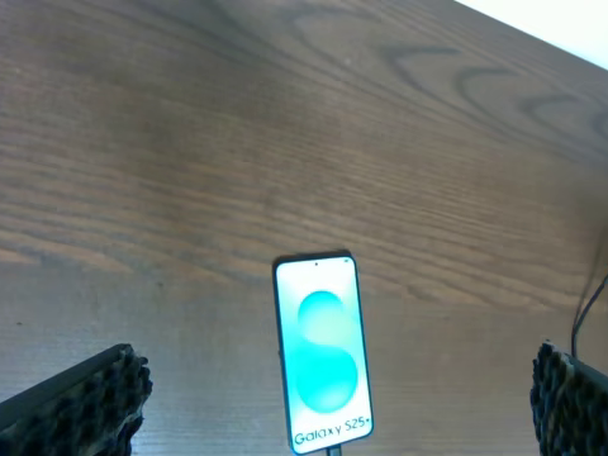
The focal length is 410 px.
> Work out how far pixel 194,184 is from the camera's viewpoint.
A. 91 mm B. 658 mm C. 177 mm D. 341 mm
D
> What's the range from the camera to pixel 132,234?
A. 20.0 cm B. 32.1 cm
B
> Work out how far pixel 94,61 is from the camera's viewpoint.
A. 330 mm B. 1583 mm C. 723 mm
A
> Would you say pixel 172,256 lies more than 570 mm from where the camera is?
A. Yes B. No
B
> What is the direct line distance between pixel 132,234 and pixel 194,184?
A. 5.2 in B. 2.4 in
B
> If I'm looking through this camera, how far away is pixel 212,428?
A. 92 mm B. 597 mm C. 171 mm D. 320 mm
D
